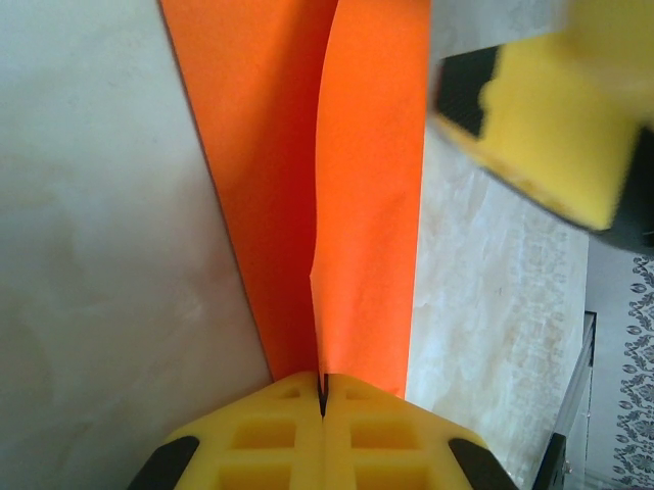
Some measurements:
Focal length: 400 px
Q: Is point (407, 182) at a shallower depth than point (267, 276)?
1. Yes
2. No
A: 2. No
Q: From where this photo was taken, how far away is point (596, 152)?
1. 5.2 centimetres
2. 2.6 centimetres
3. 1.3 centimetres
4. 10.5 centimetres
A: 4. 10.5 centimetres
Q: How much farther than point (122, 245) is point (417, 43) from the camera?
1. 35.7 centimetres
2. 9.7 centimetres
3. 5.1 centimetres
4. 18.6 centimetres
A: 3. 5.1 centimetres
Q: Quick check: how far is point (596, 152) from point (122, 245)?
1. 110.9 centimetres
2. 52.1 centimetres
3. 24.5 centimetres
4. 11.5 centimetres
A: 4. 11.5 centimetres
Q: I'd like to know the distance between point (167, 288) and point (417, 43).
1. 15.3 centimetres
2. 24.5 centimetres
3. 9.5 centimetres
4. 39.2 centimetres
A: 3. 9.5 centimetres
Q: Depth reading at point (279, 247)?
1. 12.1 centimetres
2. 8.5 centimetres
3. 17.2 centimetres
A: 2. 8.5 centimetres
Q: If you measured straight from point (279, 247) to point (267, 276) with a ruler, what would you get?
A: 0.7 centimetres.
